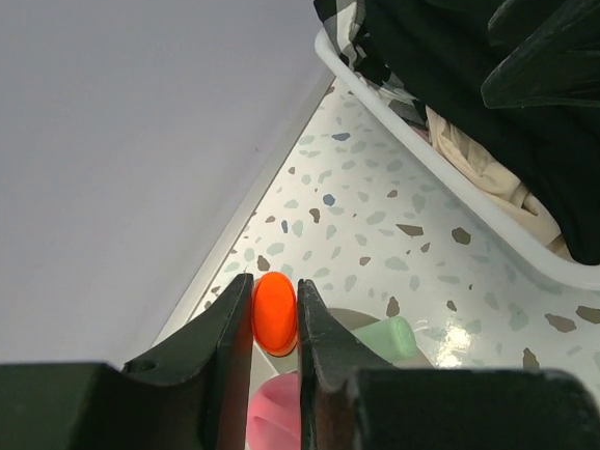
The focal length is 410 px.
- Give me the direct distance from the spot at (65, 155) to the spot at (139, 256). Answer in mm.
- Straight line: 120 mm.
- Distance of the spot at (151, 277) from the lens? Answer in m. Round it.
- The depth is 0.40 m.
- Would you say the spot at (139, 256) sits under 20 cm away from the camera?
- No
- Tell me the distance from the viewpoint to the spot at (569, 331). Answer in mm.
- The camera is 302 mm from the spot at (569, 331).
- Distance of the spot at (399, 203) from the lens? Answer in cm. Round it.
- Around 40 cm.
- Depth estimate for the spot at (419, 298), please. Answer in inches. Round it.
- Roughly 14 in from the viewpoint.
